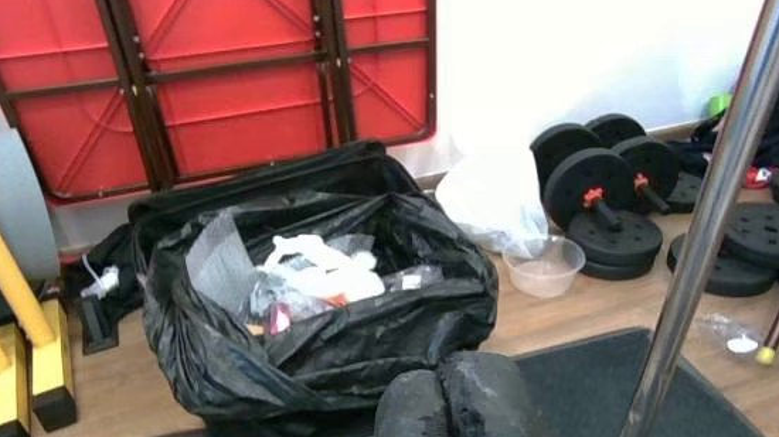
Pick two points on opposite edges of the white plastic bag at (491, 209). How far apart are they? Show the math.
Real span ≈ 22.6 cm
Edge pixels: (479, 152), (501, 250)
Span in pixels = √((501 - 479)² + (250 - 152)²) = 100 px
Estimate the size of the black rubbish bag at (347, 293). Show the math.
Real span ≈ 49.2 cm
Edge pixels: (151, 345), (486, 258)
Span in pixels = √((486 - 151)² + (345 - 258)²) = 346 px
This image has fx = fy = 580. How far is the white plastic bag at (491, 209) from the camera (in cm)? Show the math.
Distance from the camera = focal length × real span / span in pixels = 580 × 22.6 / 100 = 131.1 cm
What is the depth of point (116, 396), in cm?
100.8
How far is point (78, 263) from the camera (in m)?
1.214
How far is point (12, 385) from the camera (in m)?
0.954
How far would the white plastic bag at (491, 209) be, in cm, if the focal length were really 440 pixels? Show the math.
Distance from the camera = focal length × real span / span in pixels = 440 × 22.6 / 100 = 99.4 cm
